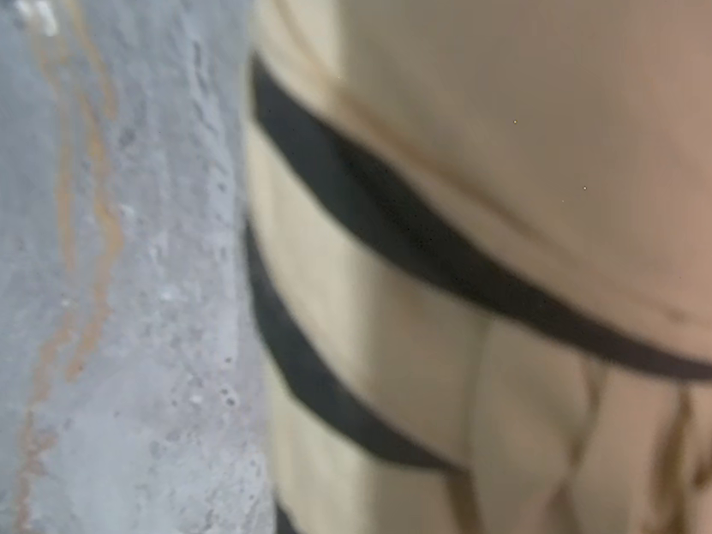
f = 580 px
* **depth to the point at (96, 114):** 84mm
* **the point at (230, 211) camera depth:** 91mm
* **camera range to the point at (205, 195):** 90mm
* **the point at (32, 66) depth:** 81mm
* **the point at (32, 191) depth value:** 89mm
